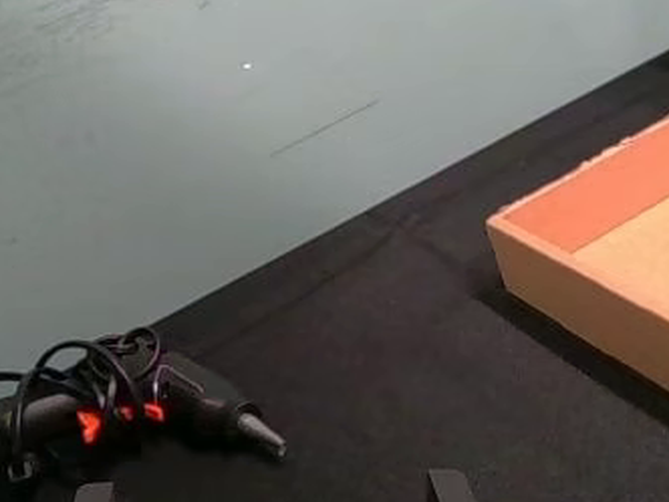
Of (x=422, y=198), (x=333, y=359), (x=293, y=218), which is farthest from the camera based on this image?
(x=293, y=218)

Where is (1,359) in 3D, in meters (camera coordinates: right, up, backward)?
(-0.310, -0.102, -0.716)

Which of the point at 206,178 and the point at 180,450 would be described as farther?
the point at 206,178

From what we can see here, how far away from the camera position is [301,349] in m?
0.394

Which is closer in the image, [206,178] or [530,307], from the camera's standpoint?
[530,307]

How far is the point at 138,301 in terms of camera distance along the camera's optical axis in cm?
75.0

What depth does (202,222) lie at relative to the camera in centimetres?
74.9

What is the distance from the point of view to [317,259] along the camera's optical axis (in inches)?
18.13

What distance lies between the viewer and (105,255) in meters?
0.720

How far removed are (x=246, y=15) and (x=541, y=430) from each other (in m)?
0.497

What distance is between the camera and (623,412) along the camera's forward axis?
0.999ft

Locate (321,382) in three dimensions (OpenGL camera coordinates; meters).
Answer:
(-0.007, -0.059, -0.369)

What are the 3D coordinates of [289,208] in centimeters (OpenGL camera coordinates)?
(-4.6, 4.2, -78.2)

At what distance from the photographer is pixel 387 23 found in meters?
0.751

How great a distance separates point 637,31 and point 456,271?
1.939ft

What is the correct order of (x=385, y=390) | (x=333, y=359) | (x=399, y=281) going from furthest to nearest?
(x=399, y=281) → (x=333, y=359) → (x=385, y=390)

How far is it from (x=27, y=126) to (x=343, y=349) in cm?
40.3

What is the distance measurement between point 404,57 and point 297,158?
0.143m

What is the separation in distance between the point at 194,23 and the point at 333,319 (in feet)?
1.232

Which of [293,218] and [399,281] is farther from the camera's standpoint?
[293,218]

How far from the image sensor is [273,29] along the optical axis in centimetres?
70.7

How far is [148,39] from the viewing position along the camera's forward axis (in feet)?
2.176

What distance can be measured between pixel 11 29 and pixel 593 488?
548 mm
